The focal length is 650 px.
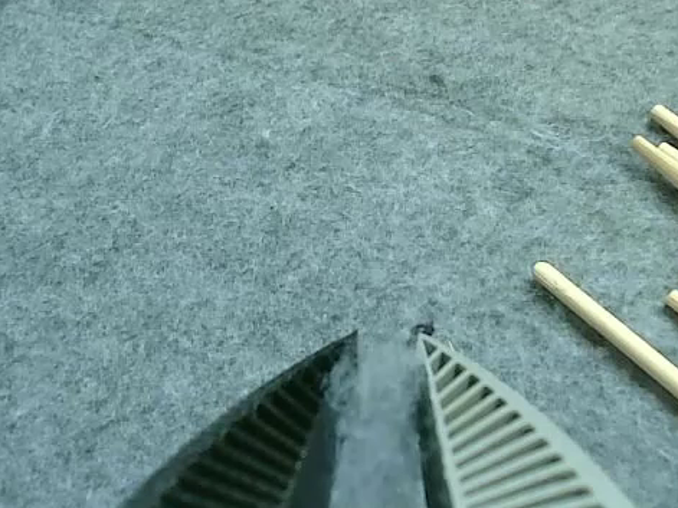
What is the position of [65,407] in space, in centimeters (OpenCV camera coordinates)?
(-8.0, 4.5, 19.9)

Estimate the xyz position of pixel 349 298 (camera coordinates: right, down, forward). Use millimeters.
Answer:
(3, 13, 191)

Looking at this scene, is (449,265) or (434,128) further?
(434,128)

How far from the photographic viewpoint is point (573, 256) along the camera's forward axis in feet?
0.584

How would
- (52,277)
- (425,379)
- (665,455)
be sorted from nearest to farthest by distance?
(425,379)
(665,455)
(52,277)

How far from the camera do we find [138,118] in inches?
9.65

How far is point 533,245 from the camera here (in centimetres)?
18.3

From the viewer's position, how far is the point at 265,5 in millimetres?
255

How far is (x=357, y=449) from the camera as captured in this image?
16.2 centimetres

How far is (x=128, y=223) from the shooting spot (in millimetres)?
224

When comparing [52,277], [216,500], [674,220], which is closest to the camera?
[216,500]

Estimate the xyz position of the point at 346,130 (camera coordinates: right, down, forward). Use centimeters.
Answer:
(0.2, -4.2, 21.9)

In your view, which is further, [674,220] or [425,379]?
[674,220]

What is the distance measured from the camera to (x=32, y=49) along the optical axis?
10.94 inches

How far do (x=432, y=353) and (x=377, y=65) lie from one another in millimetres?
128

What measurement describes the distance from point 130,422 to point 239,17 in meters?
0.155

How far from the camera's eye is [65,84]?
0.263 m

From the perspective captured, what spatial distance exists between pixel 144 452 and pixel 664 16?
0.209 metres

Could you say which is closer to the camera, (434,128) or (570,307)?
(570,307)

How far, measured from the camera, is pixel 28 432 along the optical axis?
199 millimetres

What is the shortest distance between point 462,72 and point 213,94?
0.091 meters

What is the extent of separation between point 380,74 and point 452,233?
6.9 centimetres
